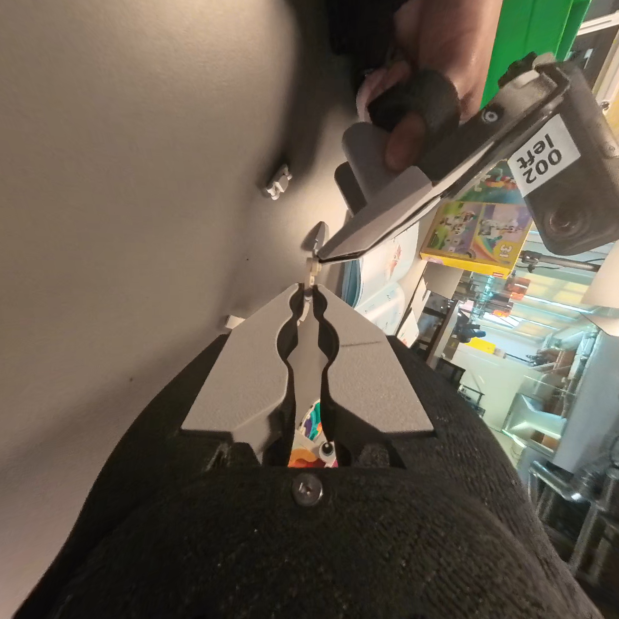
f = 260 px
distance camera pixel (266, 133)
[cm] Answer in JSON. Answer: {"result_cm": 14.6}
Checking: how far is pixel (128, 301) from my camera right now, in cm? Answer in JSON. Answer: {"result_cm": 11.9}
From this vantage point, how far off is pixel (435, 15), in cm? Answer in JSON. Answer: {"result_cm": 13.4}
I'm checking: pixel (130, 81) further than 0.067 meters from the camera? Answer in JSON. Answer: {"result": true}
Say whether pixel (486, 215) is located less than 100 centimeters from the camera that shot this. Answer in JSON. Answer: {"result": true}
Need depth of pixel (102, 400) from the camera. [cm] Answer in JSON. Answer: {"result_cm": 12.4}
